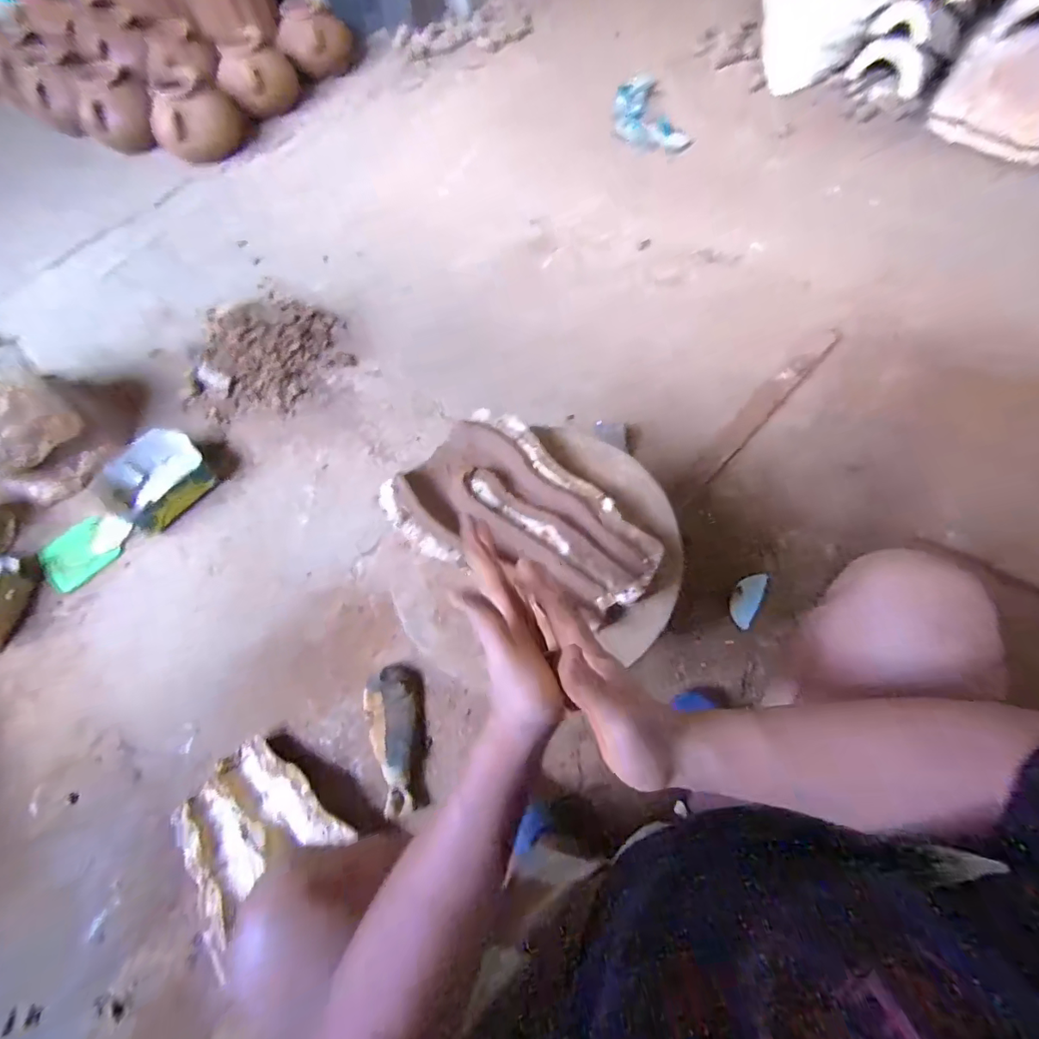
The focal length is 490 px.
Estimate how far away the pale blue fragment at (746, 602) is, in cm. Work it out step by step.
Edges: (766, 573), (739, 629)
Actual size: about 11.9 cm
Size in the image = sqrt((766 - 739)^2 + (629 - 573)^2) = 62 px
Depth = focal length * actual size / size in the image = 490 * 11.9 / 62 = 94.0 cm
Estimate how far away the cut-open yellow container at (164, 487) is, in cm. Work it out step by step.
Edges: (116, 514), (197, 444)
Actual size: about 23.7 cm
Size in the image = sqrt((197 - 116)^2 + (514 - 444)^2) = 107 px
Depth = focal length * actual size / size in the image = 490 * 23.7 / 107 = 108.5 cm
